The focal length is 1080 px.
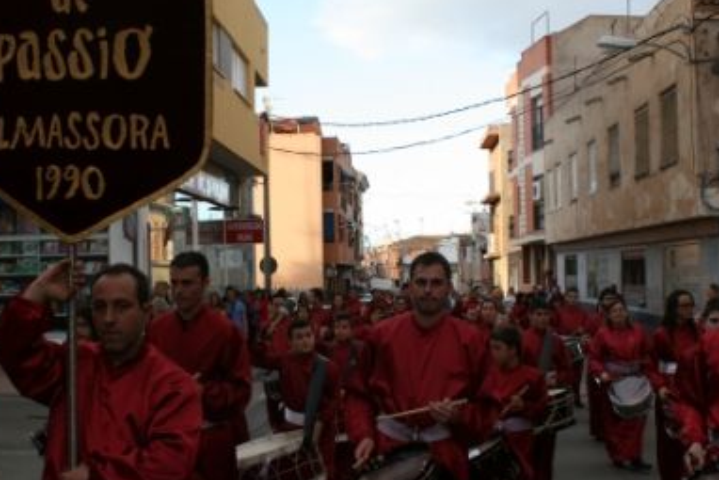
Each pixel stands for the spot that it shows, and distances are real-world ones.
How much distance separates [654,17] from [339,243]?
137 feet

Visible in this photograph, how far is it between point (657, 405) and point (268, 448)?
4.07 metres

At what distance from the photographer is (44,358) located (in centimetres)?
352

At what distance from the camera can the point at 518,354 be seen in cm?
747

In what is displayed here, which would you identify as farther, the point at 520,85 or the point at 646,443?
the point at 520,85

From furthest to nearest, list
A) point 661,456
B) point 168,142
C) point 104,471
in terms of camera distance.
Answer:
1. point 661,456
2. point 168,142
3. point 104,471

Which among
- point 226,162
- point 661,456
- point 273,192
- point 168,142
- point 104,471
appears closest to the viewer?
point 104,471

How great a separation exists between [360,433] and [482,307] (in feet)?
27.7

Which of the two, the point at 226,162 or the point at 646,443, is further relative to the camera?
the point at 226,162

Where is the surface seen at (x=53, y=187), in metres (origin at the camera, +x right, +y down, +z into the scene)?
(-1.10, -0.19, 3.85)

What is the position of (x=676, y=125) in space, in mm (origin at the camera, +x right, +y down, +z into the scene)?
(6279, -2269, 21546)

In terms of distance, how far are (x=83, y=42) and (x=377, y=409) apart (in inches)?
89.2

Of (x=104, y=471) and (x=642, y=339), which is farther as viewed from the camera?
(x=642, y=339)

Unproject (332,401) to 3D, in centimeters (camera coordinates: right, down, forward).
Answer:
(-20, 117, 777)

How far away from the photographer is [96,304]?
3.48 metres

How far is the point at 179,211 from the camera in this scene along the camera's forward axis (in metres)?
24.0

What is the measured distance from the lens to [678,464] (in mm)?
8573

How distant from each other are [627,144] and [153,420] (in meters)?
23.1

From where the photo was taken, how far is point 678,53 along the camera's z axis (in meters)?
20.8

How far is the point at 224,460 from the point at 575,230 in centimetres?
2659

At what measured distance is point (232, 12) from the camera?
24.5m

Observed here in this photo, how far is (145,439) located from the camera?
3.30m

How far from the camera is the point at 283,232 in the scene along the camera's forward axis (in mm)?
57482
